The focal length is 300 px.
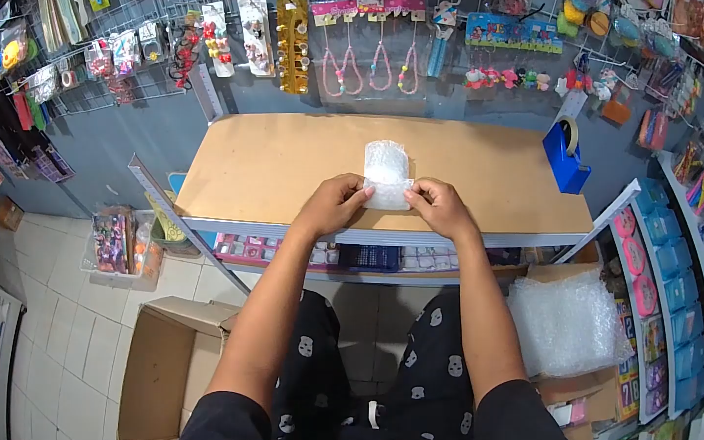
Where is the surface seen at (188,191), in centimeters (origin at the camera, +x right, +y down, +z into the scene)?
(-33.5, -5.4, 55.4)

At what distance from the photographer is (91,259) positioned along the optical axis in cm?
110.6

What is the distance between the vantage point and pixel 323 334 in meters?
0.617

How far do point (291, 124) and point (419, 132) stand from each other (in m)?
0.290

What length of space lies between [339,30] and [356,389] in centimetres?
109.9

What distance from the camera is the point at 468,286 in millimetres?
436

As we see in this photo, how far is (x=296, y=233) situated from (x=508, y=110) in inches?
23.14

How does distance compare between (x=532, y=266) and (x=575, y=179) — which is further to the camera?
(x=532, y=266)

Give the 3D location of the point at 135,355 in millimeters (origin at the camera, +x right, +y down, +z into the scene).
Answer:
(-611, 405, 637)

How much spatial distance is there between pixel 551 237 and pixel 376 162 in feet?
1.277

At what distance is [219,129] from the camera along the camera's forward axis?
652 mm

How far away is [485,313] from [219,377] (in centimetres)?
37.4

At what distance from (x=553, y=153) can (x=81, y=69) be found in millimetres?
1247

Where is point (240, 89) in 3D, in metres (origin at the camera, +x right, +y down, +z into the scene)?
(-0.272, -0.314, 0.649)

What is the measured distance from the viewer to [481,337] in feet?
1.272

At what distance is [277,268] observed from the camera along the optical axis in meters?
0.427

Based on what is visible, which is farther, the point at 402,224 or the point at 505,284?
the point at 505,284

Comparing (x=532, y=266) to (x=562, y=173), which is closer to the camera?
(x=562, y=173)

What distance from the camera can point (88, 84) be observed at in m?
0.590

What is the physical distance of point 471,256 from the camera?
1.452ft

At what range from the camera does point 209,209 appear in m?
0.529
